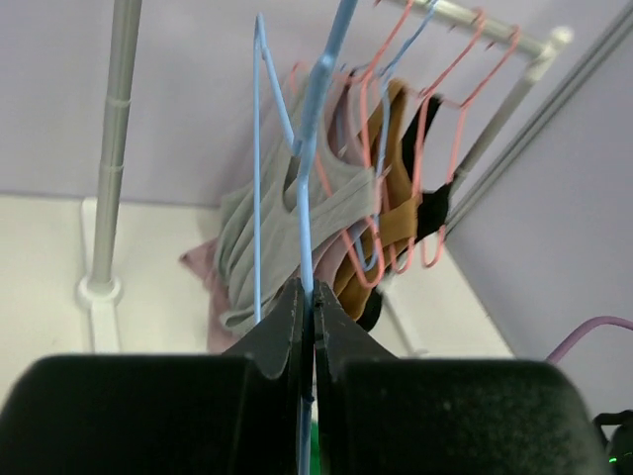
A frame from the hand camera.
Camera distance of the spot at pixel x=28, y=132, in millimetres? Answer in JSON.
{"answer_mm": 566}
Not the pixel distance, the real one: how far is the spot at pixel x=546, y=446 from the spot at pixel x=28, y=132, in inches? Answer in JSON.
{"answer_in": 28.4}
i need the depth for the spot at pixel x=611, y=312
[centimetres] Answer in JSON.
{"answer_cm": 75.3}
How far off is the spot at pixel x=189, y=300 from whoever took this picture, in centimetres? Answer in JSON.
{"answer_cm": 63.4}
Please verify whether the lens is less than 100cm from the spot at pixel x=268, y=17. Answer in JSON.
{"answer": true}
